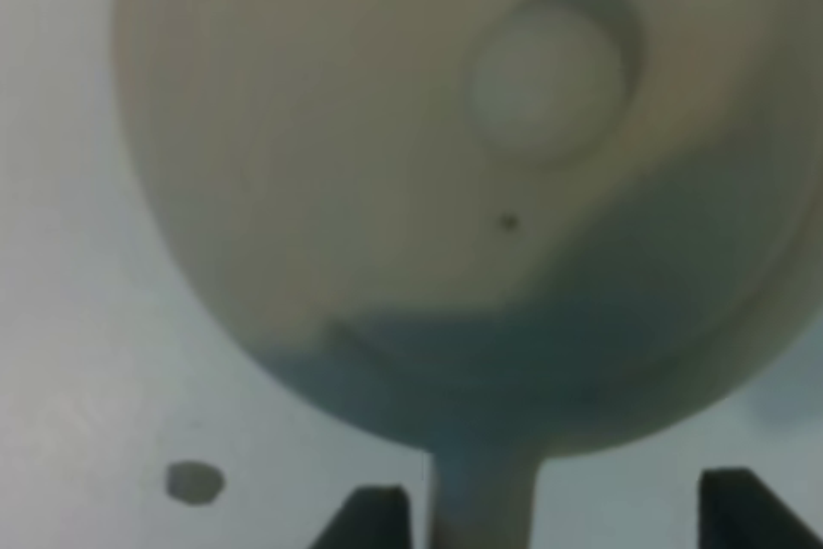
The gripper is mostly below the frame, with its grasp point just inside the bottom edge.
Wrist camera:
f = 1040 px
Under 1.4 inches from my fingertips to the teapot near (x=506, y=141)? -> No
